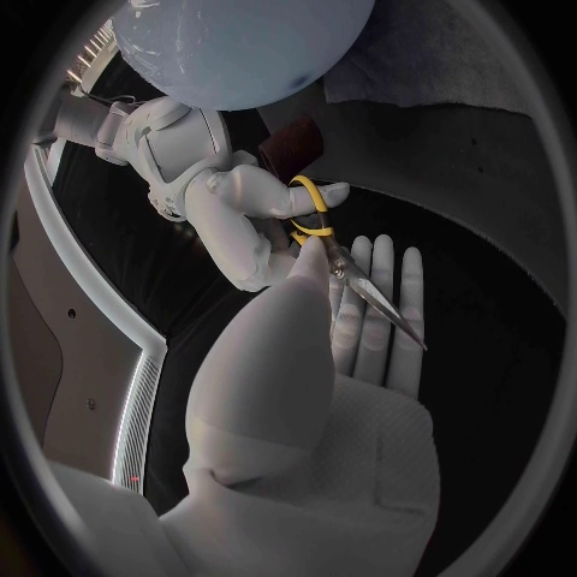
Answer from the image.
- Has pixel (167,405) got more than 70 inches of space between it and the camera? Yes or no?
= No
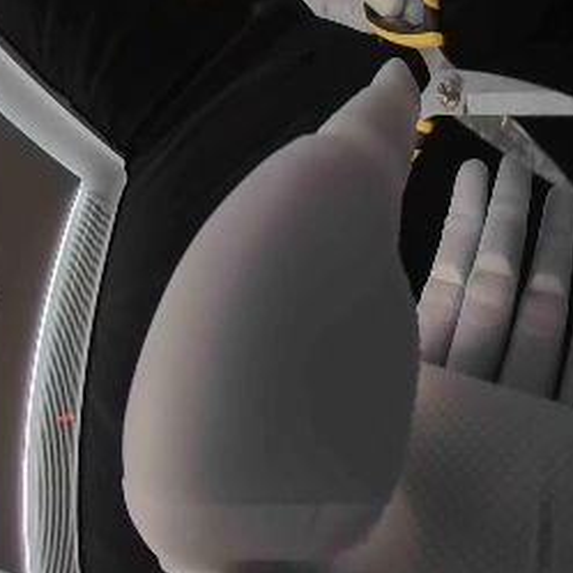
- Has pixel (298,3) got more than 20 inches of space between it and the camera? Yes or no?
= Yes
